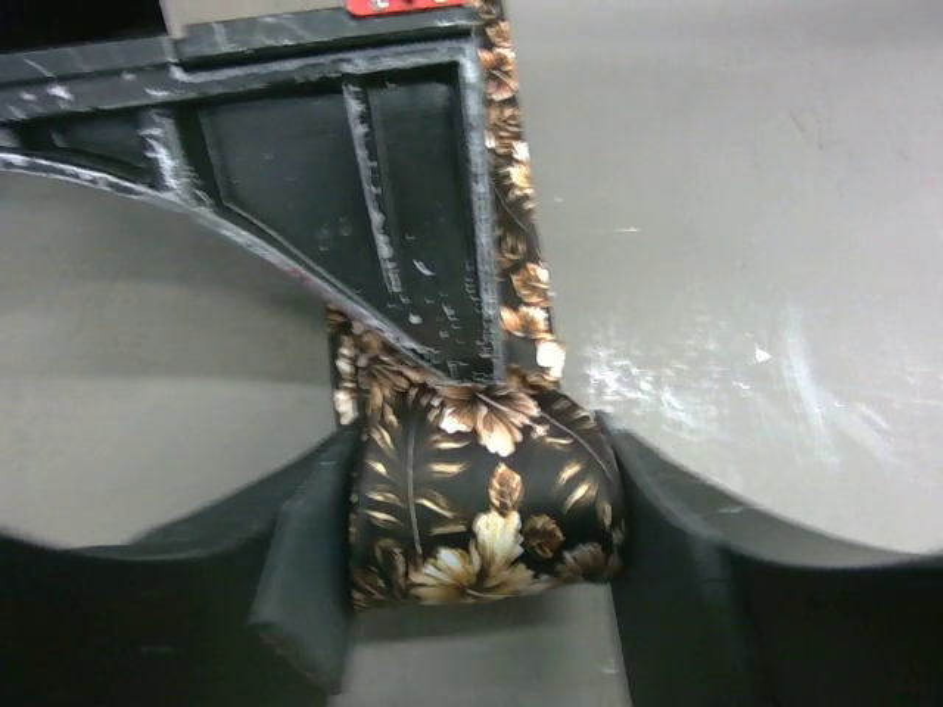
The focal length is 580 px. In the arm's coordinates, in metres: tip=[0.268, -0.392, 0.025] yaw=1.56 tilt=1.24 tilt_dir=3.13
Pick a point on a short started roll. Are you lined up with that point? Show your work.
Short started roll: at (472, 501)
Going straight down, the gripper lands at: (482, 428)
Error right in the picture ≈ -0.002 m
Error up in the picture ≈ -0.023 m
Picture right, in the arm's axes = (cos(yaw), sin(yaw)) = (cos(1.56), sin(1.56)) = (0.011, 1.000)
Picture up, in the arm's axes = (-sin(yaw), cos(yaw)) = (-1.000, 0.011)
Move = error right × picture right + error up × picture up = -0.002 × (0.011, 1.000) + (-0.023) × (-1.000, 0.011) = (0.023, -0.002) m
New position = tip + move = (0.268, -0.392) + (0.023, -0.002) = (0.291, -0.394) m
Length of the move = √(0.023² + (-0.002)²) = 0.023 m
Lined up (within 0.02 m)? 0.023 ≥ 0.02, so no
